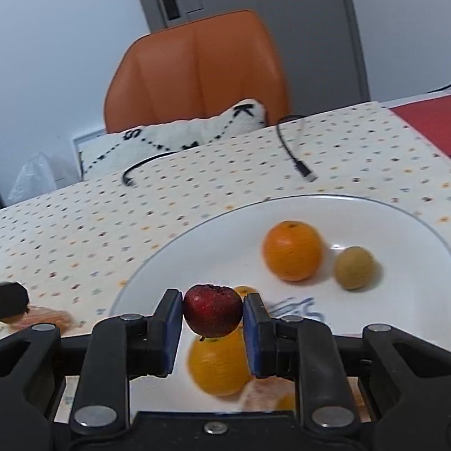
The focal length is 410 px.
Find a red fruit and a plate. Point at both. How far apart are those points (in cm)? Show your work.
Red fruit: at (211, 309), depth ≈ 12.4 cm
Plate: at (419, 289), depth ≈ 20.8 cm
Gap across the image ≈ 11.9 cm
Depth gap = 20.8 − 12.4 = 8.4 cm
Straight-line distance = √(gap across the image² + depth gap²) = √(11.9² + 8.4²) = 14.6 cm
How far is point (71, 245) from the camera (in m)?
0.41
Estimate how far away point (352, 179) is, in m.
0.38
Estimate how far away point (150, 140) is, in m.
0.90
